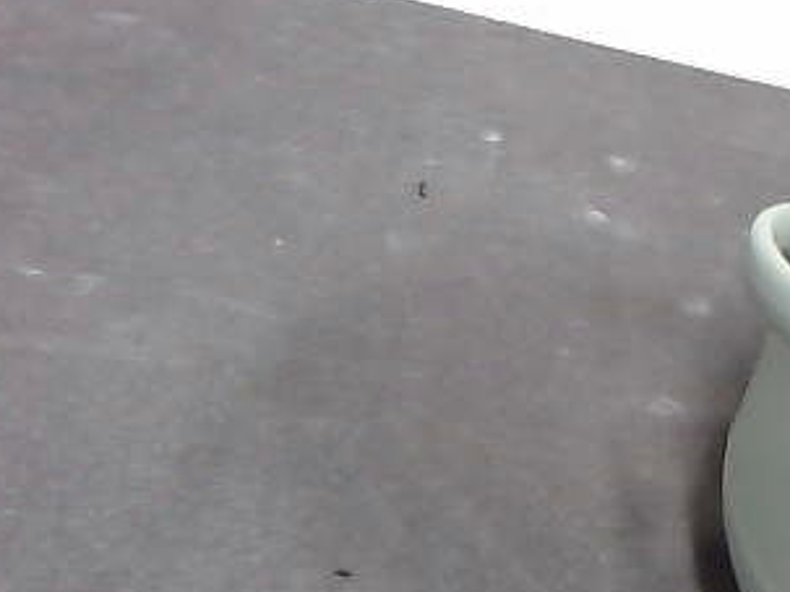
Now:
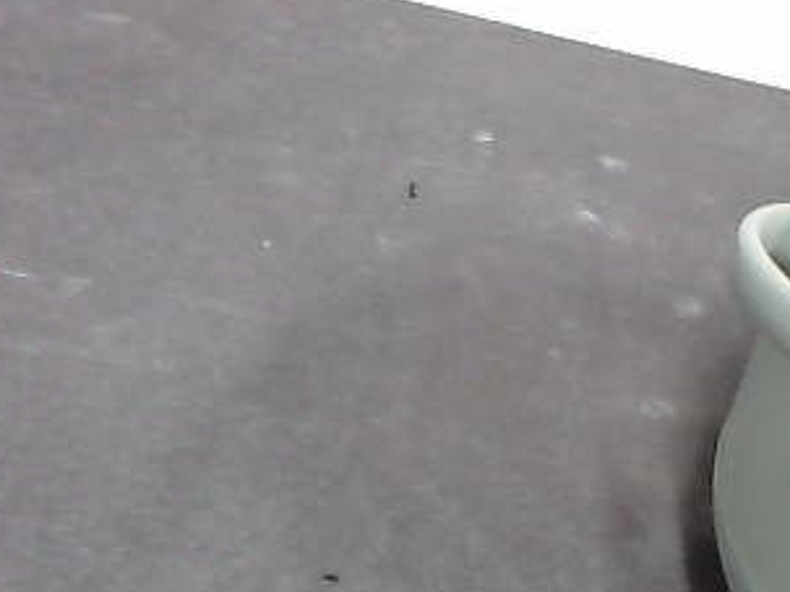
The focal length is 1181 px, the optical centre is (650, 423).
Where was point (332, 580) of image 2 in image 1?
[345, 576]
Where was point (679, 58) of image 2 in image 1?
[686, 59]
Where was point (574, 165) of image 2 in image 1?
[583, 165]
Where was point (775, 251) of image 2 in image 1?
[788, 250]
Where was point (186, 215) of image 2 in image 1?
[198, 213]
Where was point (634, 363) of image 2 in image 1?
[643, 362]
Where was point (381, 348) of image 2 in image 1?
[392, 346]
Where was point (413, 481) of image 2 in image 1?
[424, 478]
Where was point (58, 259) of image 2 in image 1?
[72, 257]
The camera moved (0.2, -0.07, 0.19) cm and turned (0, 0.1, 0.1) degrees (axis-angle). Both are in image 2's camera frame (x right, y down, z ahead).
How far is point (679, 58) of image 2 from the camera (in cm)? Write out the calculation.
Match in image 1: (686, 59)
Lens distortion: small
Corrected for the turn = (686, 59) rotated by (0, -0.1, -0.1) degrees = (683, 59)
Disparity in x = 683 - 679 = 4 px, too small to triangulate
Depth by eye ~ 77.1 cm
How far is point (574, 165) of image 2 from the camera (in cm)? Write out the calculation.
Match in image 1: (583, 165)
Lens distortion: small
Corrected for the turn = (583, 165) rotated by (0, -0.1, -0.1) degrees = (580, 165)
Disparity in x = 580 - 574 = 6 px, too small to triangulate
Depth by eye ~ 57.1 cm
